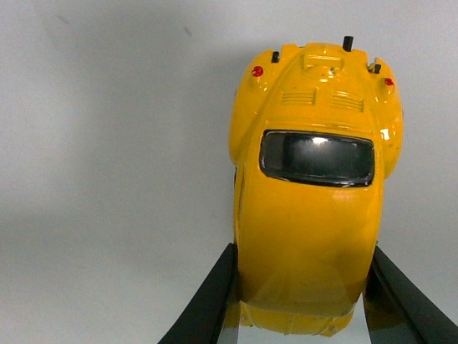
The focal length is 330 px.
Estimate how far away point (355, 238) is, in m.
0.078
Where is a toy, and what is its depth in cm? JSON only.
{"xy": [315, 137], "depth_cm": 7.7}
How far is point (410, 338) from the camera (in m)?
0.068
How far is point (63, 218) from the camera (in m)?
0.169
